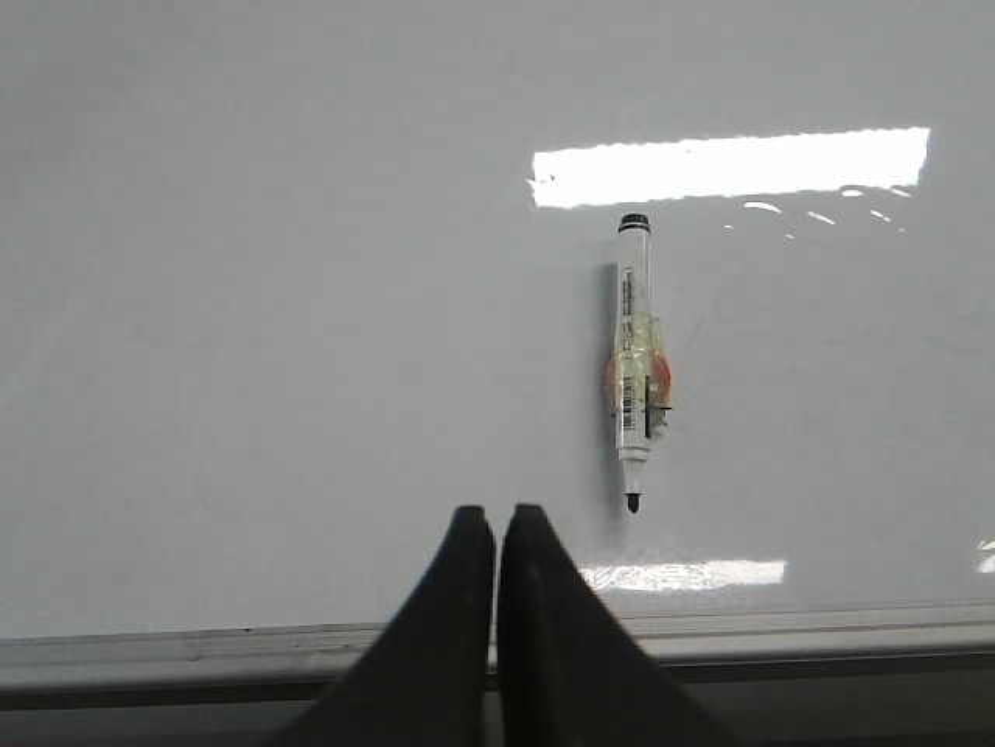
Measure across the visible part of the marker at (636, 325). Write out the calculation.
Actual size ≈ 13.7 cm
Endpoints: (636, 213), (636, 512)
Size in pixels = 512 - 213 = 299 px
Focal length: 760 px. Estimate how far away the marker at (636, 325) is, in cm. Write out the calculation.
Distance = focal length * actual size / size in pixels = 760 * 13.7 / 299 = 34.8 cm
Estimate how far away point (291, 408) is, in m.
0.35
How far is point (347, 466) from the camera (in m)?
0.34
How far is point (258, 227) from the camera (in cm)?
37.8
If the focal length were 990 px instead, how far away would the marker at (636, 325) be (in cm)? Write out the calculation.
Distance = focal length * actual size / size in pixels = 990 * 13.7 / 299 = 45.4 cm
